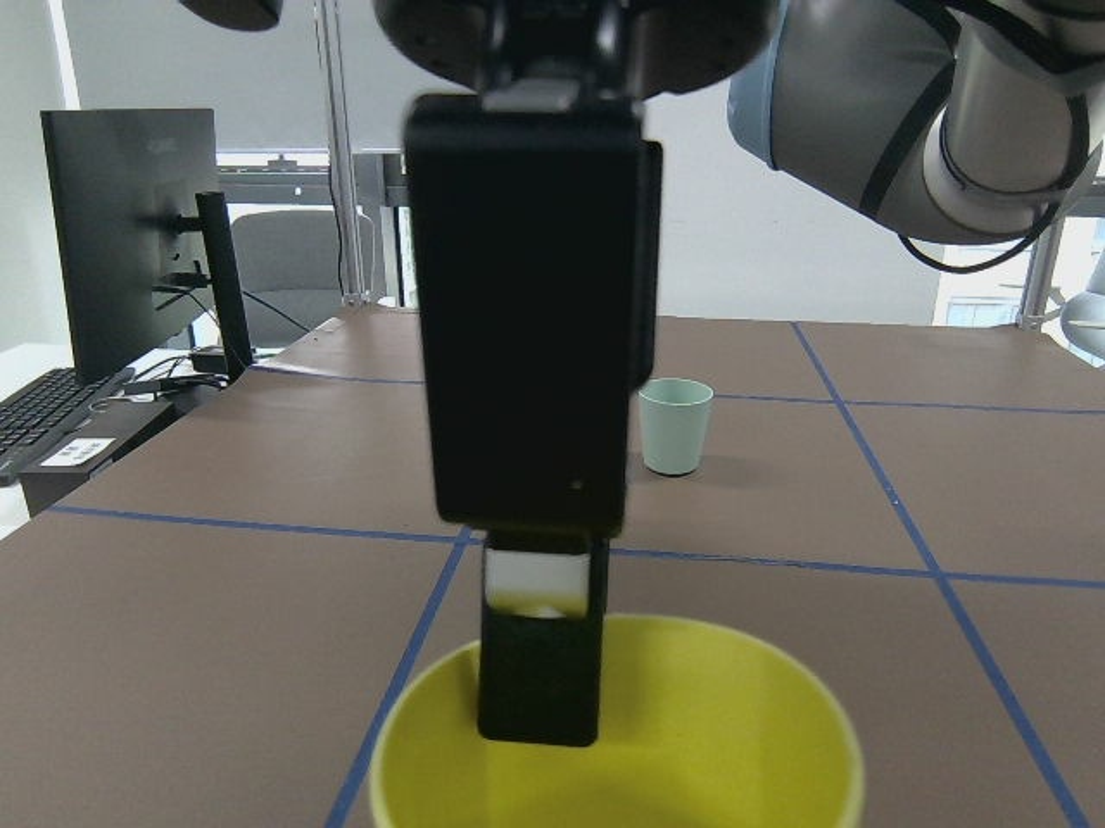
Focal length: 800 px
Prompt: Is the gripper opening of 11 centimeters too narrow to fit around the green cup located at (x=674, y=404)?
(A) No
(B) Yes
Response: A

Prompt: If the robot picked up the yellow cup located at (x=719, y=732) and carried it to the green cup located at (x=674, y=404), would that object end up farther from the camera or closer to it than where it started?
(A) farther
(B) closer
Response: A

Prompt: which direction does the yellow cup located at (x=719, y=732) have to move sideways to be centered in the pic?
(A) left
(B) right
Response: A

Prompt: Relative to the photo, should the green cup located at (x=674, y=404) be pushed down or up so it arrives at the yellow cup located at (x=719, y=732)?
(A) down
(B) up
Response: A

